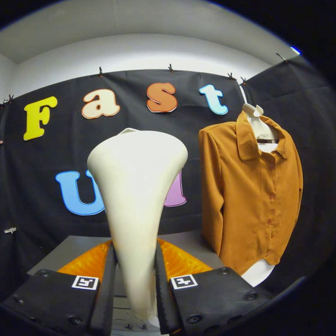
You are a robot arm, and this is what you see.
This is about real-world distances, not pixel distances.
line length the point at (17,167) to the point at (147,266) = 1112 millimetres.
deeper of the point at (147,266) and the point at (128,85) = The point at (128,85).
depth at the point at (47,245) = 696 millimetres.
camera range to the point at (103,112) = 821 millimetres.
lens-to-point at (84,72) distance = 786 millimetres.
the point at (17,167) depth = 641 millimetres.
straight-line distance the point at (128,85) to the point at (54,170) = 797 millimetres.
